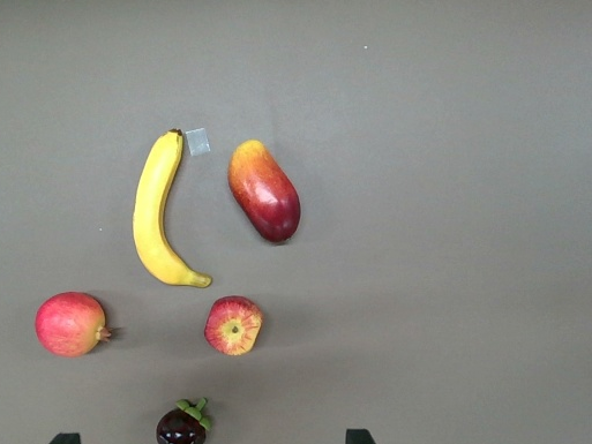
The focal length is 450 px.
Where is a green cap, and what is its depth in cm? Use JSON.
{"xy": [195, 413], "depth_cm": 55.3}
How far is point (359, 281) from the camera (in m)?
0.562
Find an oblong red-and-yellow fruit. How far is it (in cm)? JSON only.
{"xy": [264, 190], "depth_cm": 49.7}
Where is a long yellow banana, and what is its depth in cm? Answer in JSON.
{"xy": [155, 211], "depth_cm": 52.3}
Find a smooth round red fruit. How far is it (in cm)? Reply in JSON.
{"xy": [72, 325], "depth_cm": 51.1}
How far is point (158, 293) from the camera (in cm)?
56.8
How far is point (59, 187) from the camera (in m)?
0.550
